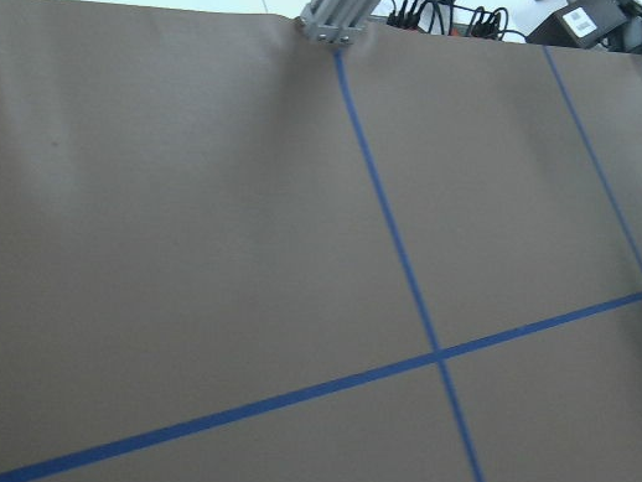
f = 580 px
**Point x=174, y=359 — depth?
[1] 23.4 centimetres [2] 82.5 centimetres [3] 43.9 centimetres [4] 12.4 centimetres**
[3]

**Point x=291, y=4 — depth?
[1] 160.8 centimetres [2] 622.9 centimetres [3] 81.7 centimetres [4] 316.5 centimetres**
[3]

**Point x=358, y=166 — depth?
[1] 60.7 centimetres [2] 105.7 centimetres**
[1]

**Point x=621, y=250 — depth?
[1] 162.3 centimetres [2] 77.0 centimetres**
[2]

